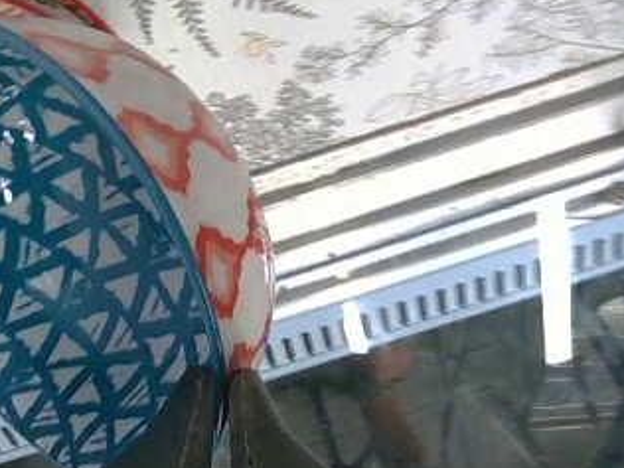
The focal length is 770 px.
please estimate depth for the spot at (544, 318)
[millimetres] 462 millimetres from the camera.
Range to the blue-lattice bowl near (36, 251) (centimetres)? Roughly 19 centimetres.
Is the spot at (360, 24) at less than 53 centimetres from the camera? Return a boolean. True
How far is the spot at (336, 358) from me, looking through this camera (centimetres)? I'd say 44 centimetres.
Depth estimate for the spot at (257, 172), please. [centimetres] 36 centimetres, roughly.
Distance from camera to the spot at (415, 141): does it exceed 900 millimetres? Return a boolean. False
